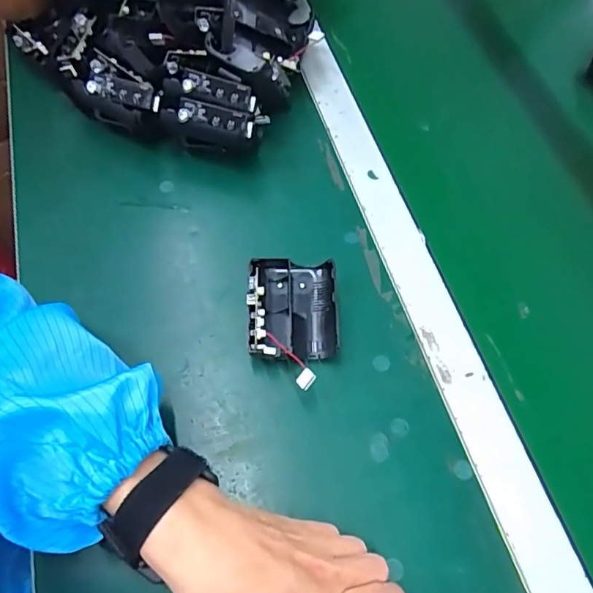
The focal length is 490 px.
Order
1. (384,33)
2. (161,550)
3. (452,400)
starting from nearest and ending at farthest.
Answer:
(161,550) → (452,400) → (384,33)

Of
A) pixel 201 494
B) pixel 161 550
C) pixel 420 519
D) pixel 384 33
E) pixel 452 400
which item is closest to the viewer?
pixel 161 550

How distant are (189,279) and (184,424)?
0.126 m

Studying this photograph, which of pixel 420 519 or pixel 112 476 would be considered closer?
pixel 112 476

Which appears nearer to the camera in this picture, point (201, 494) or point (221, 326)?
point (201, 494)

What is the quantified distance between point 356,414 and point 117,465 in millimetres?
179

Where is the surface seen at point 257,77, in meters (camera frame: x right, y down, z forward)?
(-0.034, -0.190, 0.436)

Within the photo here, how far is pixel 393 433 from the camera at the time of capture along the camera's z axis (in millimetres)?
352

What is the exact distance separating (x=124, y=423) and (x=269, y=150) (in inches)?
12.26

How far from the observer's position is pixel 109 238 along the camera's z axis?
43.0cm

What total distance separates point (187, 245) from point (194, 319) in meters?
0.076

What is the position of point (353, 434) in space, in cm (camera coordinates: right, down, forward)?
(4.1, 10.1, 35.1)

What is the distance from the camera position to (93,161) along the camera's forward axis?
46.0 centimetres

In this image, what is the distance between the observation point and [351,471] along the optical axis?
33.8cm

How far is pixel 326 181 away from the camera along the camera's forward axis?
0.464 metres

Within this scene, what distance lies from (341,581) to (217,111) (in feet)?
1.205

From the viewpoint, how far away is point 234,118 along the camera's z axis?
425 millimetres

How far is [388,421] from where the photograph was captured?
1.171 feet

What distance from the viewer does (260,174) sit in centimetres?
46.6

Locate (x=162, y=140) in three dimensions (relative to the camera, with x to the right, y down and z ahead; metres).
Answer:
(-0.126, -0.147, 0.472)

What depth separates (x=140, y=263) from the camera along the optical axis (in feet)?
1.377

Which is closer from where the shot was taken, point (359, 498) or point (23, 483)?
point (23, 483)

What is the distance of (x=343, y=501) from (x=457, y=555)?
3.20 inches
